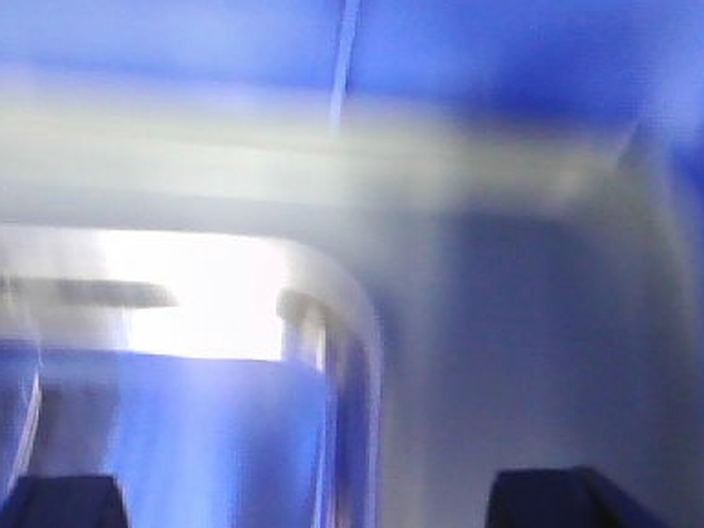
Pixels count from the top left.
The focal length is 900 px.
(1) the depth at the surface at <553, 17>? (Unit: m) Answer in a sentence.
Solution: From where the picture was taken, the surface at <553, 17> is about 0.227 m away.
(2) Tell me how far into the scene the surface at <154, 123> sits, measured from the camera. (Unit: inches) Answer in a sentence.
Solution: Along the camera's viewing axis, the surface at <154, 123> is 9.9 in out.
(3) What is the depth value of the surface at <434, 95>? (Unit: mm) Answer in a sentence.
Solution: The depth of the surface at <434, 95> is 249 mm.
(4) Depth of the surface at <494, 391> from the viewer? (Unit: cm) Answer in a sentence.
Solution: The camera is separated from the surface at <494, 391> by 22.2 cm.
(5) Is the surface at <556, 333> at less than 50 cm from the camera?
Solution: Yes
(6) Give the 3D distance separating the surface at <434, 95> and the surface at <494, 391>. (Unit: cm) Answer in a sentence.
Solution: Measured in 3D, the distance from the surface at <434, 95> to the surface at <494, 391> is 8.2 cm.
